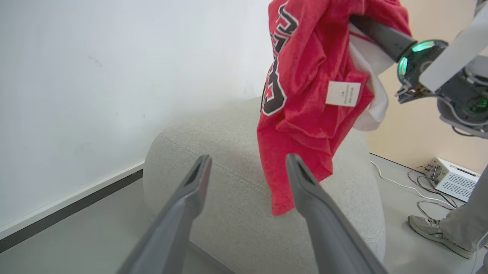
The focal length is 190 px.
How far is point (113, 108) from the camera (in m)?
0.53
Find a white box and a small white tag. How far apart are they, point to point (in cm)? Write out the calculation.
White box: pixel (451, 179), depth ~ 115.9 cm
Small white tag: pixel (343, 93), depth ~ 19.5 cm
Offset in the image plane ~ 129.6 cm
Depth offset = 115.9 - 19.5 = 96.4 cm
Total distance = sqrt(offset in the image plane**2 + depth offset**2) = sqrt(129.6**2 + 96.4**2) = 161.5 cm
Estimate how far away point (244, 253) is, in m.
0.37
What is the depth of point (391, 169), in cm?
134.9
